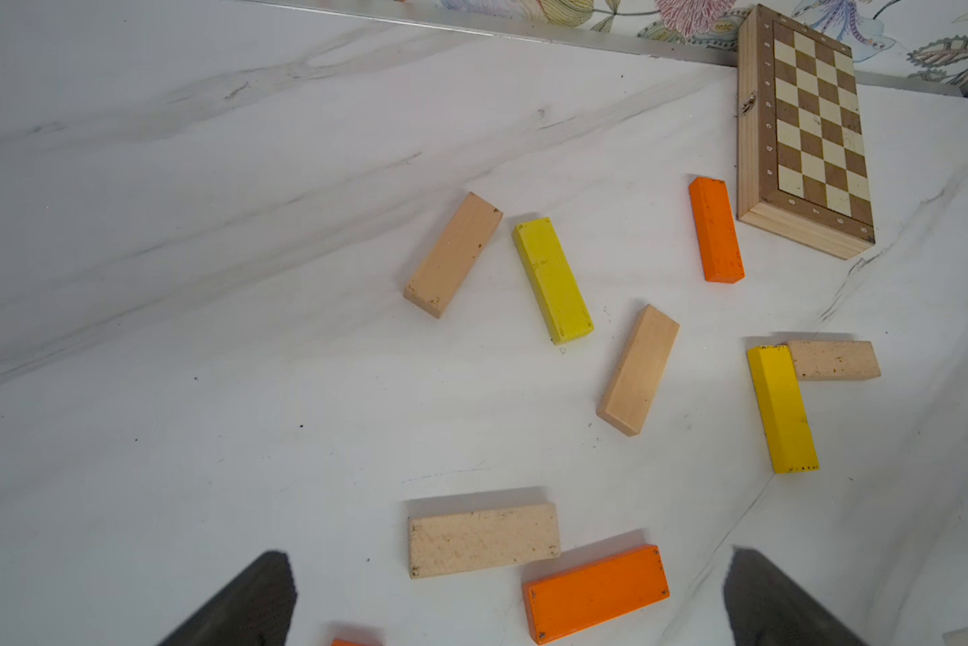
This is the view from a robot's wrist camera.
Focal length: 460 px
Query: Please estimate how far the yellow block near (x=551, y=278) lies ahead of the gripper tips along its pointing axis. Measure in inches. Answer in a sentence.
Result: Along the tool axis, the yellow block near (x=551, y=278) sits beyond the tool tip by 10 in.
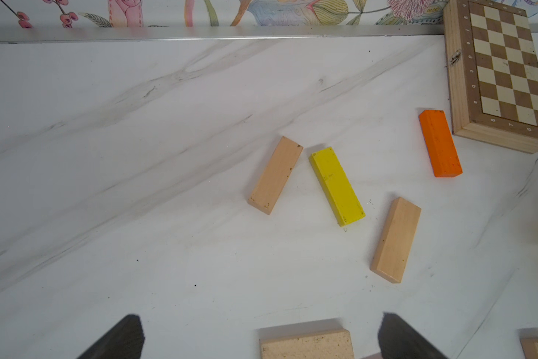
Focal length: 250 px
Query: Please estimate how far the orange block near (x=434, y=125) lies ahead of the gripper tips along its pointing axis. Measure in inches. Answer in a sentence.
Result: Along the tool axis, the orange block near (x=434, y=125) sits beyond the tool tip by 11 in.
